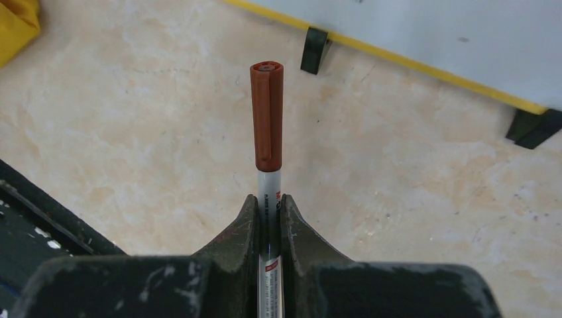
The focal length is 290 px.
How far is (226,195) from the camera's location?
9.30 inches

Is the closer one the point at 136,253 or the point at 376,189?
the point at 376,189

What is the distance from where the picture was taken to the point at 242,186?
0.234 meters

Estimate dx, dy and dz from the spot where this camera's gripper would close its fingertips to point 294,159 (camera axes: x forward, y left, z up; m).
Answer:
(0.079, -0.015, 0.022)

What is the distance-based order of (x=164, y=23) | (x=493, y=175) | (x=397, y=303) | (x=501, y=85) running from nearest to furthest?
(x=397, y=303) < (x=501, y=85) < (x=493, y=175) < (x=164, y=23)

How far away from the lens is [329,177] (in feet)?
0.739

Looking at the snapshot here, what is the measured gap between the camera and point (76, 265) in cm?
3.2

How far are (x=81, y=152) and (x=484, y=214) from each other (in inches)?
13.15

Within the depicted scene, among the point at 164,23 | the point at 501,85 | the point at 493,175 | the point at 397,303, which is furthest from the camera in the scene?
the point at 164,23

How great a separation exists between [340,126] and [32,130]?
27.3 cm

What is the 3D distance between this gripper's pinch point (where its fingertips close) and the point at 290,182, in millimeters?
81

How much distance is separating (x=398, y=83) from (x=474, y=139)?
0.229 ft

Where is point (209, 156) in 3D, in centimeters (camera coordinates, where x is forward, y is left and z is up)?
(23.6, 5.9, 0.4)

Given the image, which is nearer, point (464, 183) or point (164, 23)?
point (464, 183)

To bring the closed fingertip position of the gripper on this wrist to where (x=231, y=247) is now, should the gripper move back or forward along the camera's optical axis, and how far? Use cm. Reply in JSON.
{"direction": "back", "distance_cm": 6.8}

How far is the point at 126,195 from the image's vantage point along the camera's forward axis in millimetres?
247

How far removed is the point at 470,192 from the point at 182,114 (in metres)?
0.234

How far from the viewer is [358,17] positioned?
0.577ft

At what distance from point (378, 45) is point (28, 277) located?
1.152 feet

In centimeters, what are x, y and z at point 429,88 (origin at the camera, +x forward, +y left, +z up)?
(21.3, -11.1, 5.4)

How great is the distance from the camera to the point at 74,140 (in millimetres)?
251

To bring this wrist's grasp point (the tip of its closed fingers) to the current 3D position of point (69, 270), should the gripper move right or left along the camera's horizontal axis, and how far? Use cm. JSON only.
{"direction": "left", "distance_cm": 2.0}

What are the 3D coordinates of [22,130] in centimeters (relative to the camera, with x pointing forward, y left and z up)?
(25.7, 23.4, 2.8)

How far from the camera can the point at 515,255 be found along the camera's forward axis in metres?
0.212

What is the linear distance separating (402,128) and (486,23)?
0.083m

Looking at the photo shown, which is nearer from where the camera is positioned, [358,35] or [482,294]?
[482,294]

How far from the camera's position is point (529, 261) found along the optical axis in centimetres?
21.1
